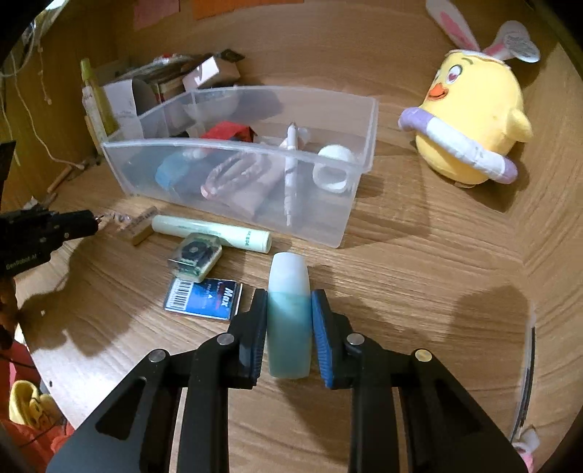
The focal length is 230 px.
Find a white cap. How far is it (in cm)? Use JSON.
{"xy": [288, 275], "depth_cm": 12.2}
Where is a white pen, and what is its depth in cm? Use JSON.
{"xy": [292, 130], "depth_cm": 22.6}
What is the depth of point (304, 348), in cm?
10.1
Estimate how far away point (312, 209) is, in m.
0.142
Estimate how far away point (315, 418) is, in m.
0.092
